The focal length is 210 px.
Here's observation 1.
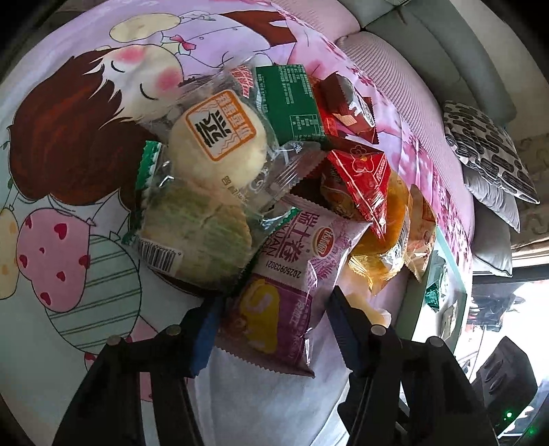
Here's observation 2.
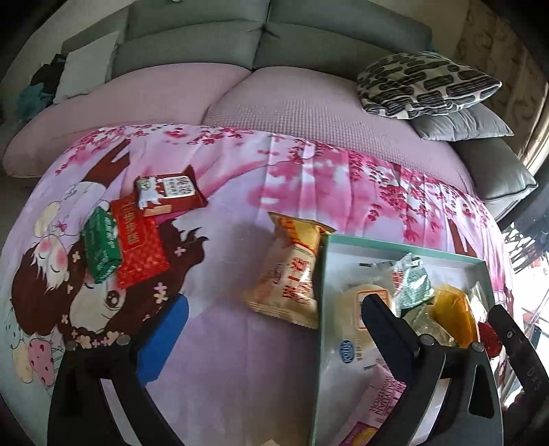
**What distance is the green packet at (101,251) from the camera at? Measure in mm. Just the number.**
149

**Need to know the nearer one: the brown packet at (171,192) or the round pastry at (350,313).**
round pastry

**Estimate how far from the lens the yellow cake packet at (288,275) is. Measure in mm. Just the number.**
155

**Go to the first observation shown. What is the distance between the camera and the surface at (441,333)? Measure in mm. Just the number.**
267

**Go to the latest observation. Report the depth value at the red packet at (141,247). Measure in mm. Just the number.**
185

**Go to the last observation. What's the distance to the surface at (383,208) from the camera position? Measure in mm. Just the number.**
260

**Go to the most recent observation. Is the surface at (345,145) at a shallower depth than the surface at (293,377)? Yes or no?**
no

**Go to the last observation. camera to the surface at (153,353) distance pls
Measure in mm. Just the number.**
64

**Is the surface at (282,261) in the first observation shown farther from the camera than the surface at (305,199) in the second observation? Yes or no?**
no

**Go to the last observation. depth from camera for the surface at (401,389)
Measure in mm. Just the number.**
111

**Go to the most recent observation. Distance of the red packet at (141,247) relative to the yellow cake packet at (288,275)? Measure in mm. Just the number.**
151

